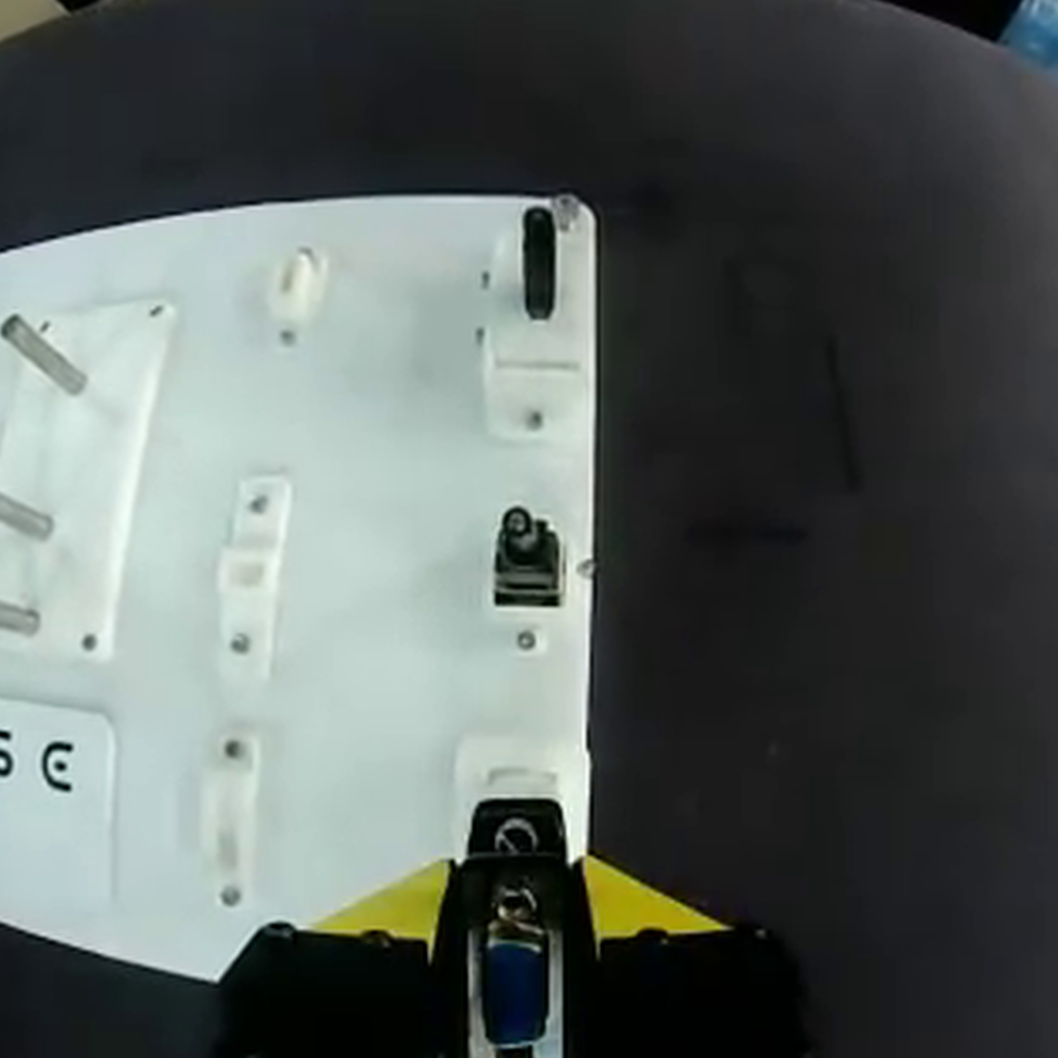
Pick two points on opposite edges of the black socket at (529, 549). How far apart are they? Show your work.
True size ≈ 2.3 cm
Opposite edges: (529, 510), (529, 604)
Apparent size = 604 − 510 = 94 px
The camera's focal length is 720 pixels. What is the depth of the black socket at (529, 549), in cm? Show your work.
Depth = focal length × true size / apparent size = 720 × 2.3 / 94 = 17.6 cm
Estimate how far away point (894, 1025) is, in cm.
18.3
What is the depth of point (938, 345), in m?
0.22
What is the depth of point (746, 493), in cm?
20.8
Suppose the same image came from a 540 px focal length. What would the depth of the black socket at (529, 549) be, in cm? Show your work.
Depth = focal length × true size / apparent size = 540 × 2.3 / 94 = 13.2 cm
